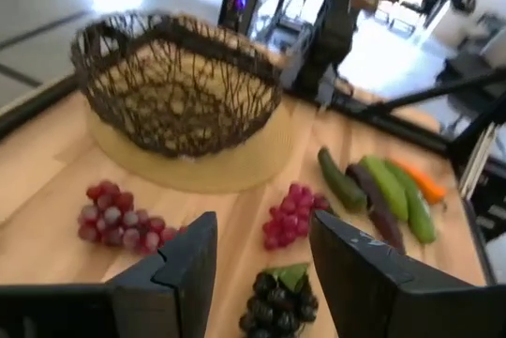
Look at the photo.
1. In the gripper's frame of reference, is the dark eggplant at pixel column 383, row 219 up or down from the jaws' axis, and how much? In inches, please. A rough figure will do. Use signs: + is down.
7
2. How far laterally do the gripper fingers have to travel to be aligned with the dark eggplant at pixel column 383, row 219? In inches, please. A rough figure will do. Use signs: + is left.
-9
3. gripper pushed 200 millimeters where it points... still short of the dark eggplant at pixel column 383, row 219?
Yes
